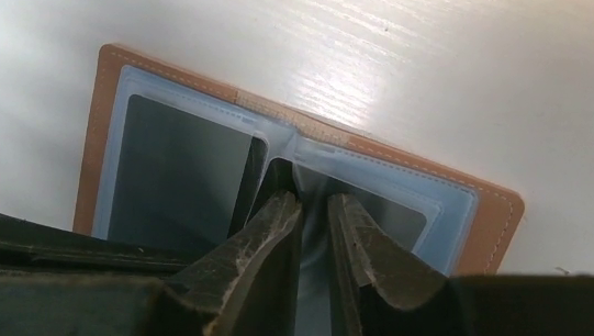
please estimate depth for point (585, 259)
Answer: around 14.0 cm
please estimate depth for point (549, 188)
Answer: around 13.8 cm
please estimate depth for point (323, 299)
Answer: around 16.5 cm
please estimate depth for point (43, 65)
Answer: around 19.4 cm
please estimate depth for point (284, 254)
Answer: around 10.5 cm
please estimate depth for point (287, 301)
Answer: around 11.4 cm
